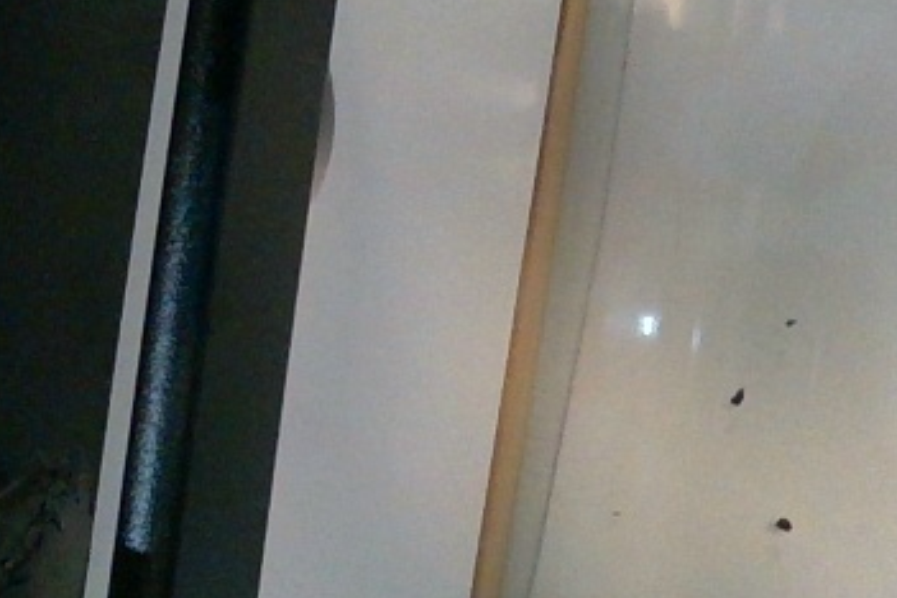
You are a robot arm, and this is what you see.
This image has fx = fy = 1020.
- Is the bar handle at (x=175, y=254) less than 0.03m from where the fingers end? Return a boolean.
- False
